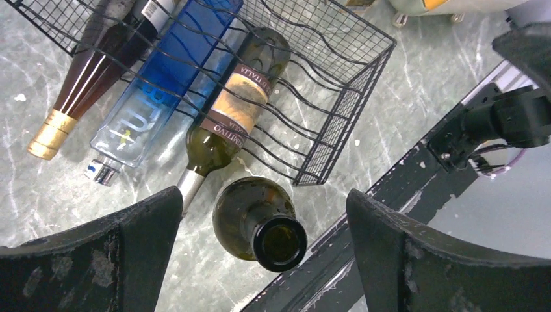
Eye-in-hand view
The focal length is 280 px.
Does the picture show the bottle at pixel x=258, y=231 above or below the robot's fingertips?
below

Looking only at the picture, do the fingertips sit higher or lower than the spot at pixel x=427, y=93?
lower

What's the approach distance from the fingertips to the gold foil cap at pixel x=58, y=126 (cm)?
16.4 cm

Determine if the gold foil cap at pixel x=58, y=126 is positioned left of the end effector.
yes

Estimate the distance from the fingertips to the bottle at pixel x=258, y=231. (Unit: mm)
21 mm

